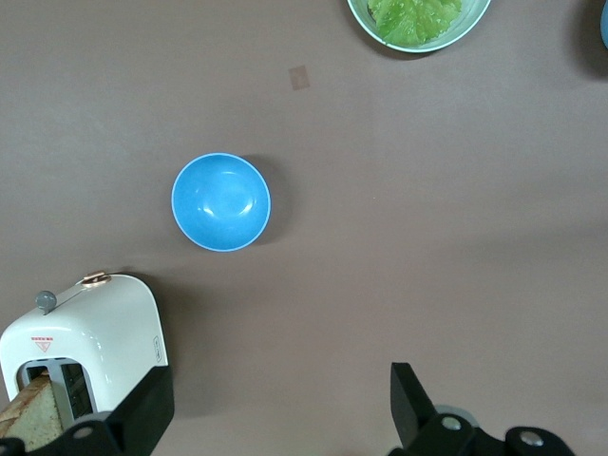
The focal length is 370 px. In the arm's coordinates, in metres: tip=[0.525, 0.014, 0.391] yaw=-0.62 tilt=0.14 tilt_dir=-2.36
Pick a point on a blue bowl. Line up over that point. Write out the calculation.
Blue bowl: pixel (220, 197)
Spot straight below the gripper: (306, 213)
Error right in the image ≈ -0.127 m
Error up in the image ≈ 0.027 m
Image right, in the arm's axes = (cos(yaw), sin(yaw)) = (cos(-0.62), sin(-0.62)) = (0.814, -0.581)
Image up, in the arm's axes = (-sin(yaw), cos(yaw)) = (0.581, 0.814)
Move = error right × image right + error up × image up = -0.127 × (0.814, -0.581) + 0.027 × (0.581, 0.814) = (-0.088, 0.096) m
New position = tip + move = (0.525, 0.014) + (-0.088, 0.096) = (0.437, 0.110) m
Distance to move = √((-0.088)² + 0.096²) = 0.130 m
Lined up before the move (within 0.02 m)? 0.130 ≥ 0.02, so no
